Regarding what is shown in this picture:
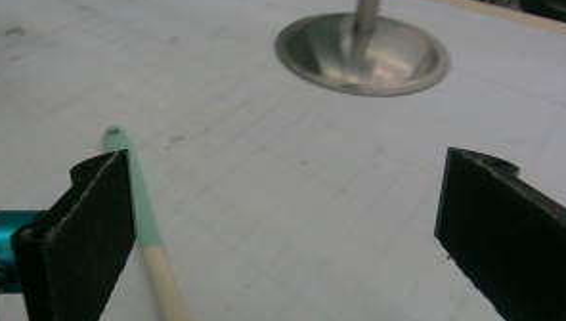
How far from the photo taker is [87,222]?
73 mm

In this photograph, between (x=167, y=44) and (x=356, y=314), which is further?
(x=167, y=44)

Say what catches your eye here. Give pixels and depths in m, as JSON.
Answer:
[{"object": "brush", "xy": [153, 255], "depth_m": 0.202}]

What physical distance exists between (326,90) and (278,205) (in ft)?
0.41

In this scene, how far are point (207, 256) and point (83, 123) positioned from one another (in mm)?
143

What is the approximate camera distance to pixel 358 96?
31.9cm

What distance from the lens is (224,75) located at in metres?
0.33

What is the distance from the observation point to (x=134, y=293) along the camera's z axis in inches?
7.33

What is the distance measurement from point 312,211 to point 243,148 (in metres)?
0.07

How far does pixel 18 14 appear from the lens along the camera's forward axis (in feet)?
1.31

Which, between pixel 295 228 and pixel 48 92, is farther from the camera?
pixel 48 92

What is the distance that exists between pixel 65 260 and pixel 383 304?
0.16 metres

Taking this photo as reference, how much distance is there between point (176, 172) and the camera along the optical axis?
0.24m

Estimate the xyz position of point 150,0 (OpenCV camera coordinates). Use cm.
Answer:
(-14.5, -17.4, 43.8)

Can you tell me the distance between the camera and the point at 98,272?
7.7 cm

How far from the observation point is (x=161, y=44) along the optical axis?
36.4 cm

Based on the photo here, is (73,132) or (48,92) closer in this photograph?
(73,132)

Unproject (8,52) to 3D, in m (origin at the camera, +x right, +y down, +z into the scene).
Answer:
(-0.241, -0.095, 0.341)
